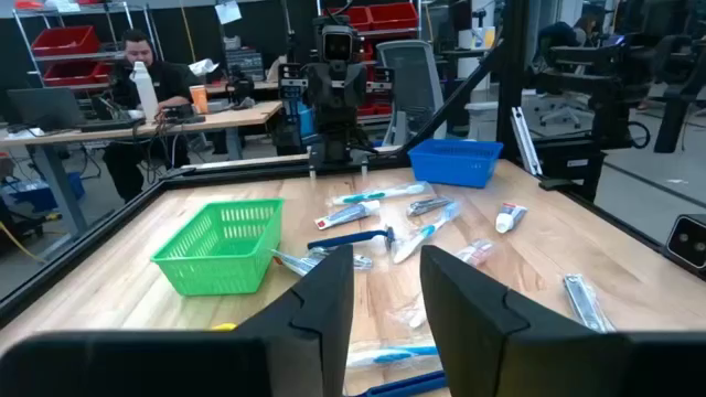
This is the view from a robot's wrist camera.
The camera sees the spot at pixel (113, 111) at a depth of 213.9cm.
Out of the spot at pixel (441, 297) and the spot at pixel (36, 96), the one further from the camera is the spot at pixel (36, 96).
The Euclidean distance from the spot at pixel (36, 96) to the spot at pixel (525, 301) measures 282.9cm.
